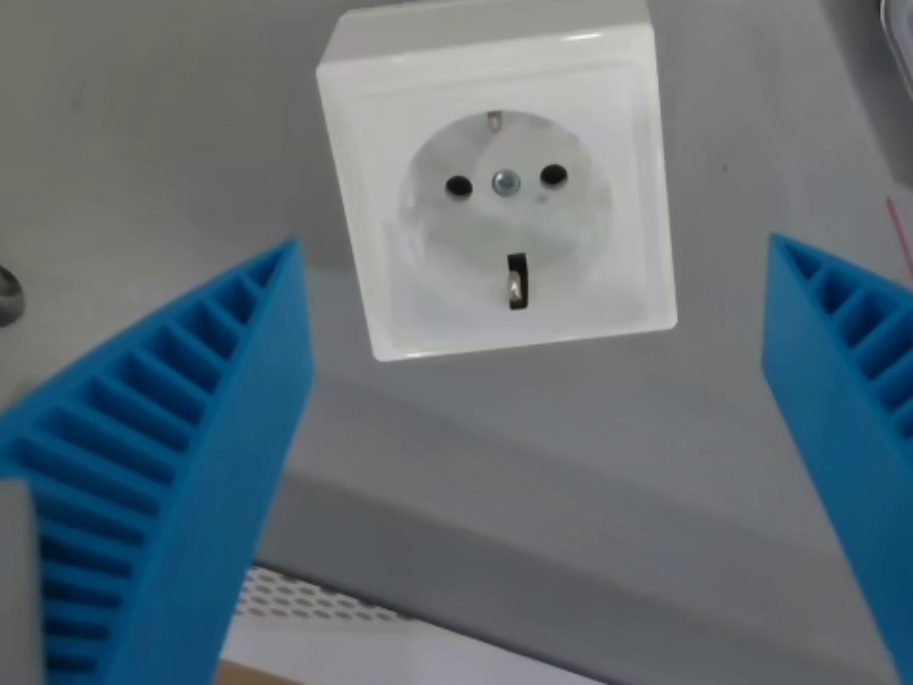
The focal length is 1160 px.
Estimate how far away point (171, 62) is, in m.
0.252
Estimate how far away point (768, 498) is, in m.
0.297
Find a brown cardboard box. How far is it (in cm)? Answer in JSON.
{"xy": [240, 678], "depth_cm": 26.8}
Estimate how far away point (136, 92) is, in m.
0.254
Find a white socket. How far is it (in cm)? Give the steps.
Pixel: (494, 127)
Edges: (342, 190), (661, 150)
Size in pixels = sqrt((661 - 342)^2 + (190 - 150)^2) = 321 px
Physical size ≈ 5.9 cm
Depth = focal length * physical size / size in pixels = 1160 * 5.9 / 321 = 21.3 cm
